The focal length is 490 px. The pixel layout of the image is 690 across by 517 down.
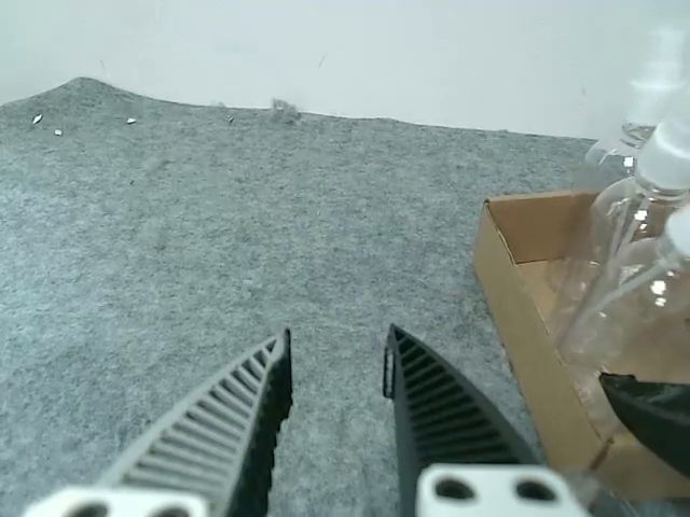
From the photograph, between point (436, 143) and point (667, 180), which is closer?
point (667, 180)

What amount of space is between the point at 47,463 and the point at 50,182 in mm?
258

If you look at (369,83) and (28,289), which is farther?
(369,83)

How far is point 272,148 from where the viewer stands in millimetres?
434

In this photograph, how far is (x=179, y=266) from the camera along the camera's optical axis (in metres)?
0.321

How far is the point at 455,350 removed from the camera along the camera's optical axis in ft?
0.867

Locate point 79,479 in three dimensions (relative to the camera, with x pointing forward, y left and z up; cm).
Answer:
(22.0, 11.9, -9.9)

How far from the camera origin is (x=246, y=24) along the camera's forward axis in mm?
438

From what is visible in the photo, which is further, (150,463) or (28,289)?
(28,289)

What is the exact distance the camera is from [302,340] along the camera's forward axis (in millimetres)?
271

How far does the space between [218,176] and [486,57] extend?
0.804 feet

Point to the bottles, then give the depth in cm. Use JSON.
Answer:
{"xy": [637, 211], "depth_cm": 19.1}

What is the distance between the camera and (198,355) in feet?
0.867

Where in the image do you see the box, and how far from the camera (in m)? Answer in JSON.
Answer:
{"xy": [515, 307], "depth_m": 0.246}

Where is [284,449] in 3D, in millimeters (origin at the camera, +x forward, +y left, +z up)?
(226, 28, -87)

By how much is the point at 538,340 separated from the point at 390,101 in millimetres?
301

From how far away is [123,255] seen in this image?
331mm

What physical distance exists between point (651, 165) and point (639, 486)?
125mm

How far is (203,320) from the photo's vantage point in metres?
0.284
